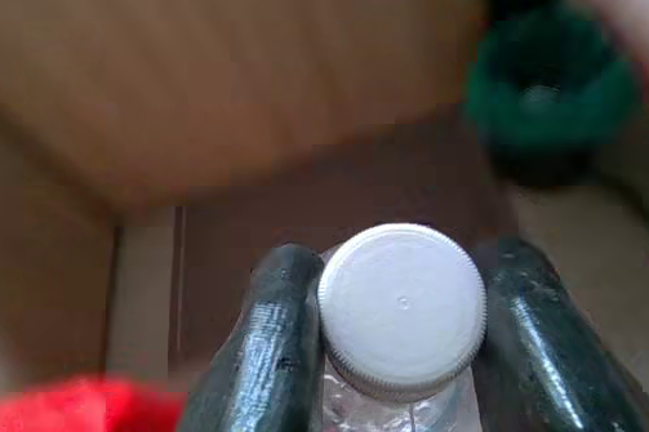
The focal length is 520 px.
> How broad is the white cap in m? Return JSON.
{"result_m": 0.026}
